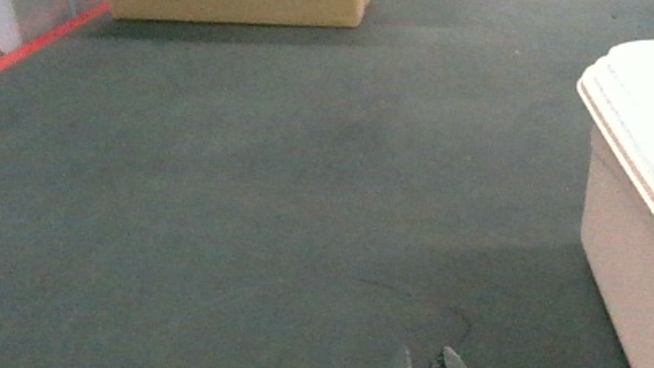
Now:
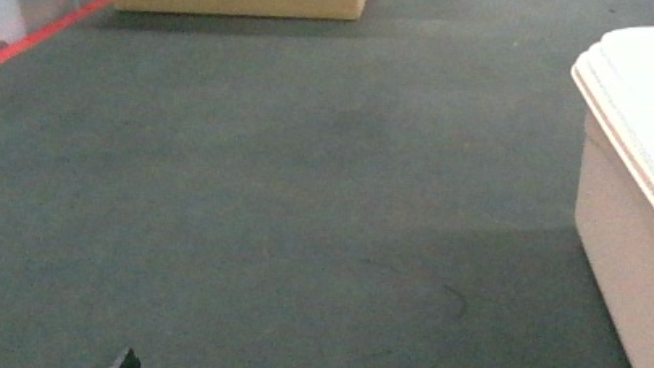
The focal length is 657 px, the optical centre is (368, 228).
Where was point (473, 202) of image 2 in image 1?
[476, 218]
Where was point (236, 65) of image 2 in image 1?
[234, 74]
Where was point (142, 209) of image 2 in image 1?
[138, 226]
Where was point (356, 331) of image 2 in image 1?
[356, 356]
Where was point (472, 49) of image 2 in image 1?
[473, 57]
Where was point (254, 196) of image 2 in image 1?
[252, 212]
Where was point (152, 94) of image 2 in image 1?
[149, 105]
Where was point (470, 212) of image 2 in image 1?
[473, 228]
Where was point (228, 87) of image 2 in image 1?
[226, 98]
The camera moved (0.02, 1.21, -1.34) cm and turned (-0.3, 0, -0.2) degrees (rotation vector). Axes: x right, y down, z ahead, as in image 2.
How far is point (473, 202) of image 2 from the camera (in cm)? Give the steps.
In image 1: (476, 218)
Lens distortion: small
Without the rotation = (476, 218) rotated by (0.3, 0, 0.2) degrees = (476, 215)
Disparity in y = 215 - 202 = 13 px
Pixels from centre = 215 - 228 = -13 px
Depth = (focal length · move down - pixels from centre · move ahead) / disparity = (657 · 1.21 - (-13) · (-1.34)) / 13 = (794.97 - 17.42) / 13 = 777.55 / 13 = 59.8 cm
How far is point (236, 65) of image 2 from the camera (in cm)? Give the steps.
In image 1: (234, 74)
Lens distortion: small
Without the rotation = (234, 74) rotated by (0.3, 0, 0.2) degrees = (234, 70)
Disparity in y = 70 - 65 = 5 px, too small to triangulate
Depth ≈ 94.9 cm
